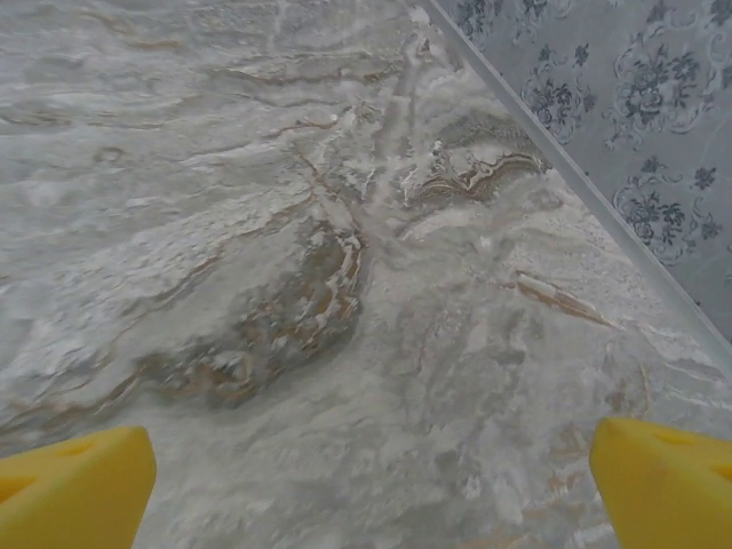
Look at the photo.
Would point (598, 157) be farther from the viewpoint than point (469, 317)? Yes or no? yes
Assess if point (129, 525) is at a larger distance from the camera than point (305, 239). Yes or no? no
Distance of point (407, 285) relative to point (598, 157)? 202 mm
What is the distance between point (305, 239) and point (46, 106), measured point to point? 166 mm
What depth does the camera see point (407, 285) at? 218 mm
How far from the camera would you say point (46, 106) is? 244 mm
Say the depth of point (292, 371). 191 mm
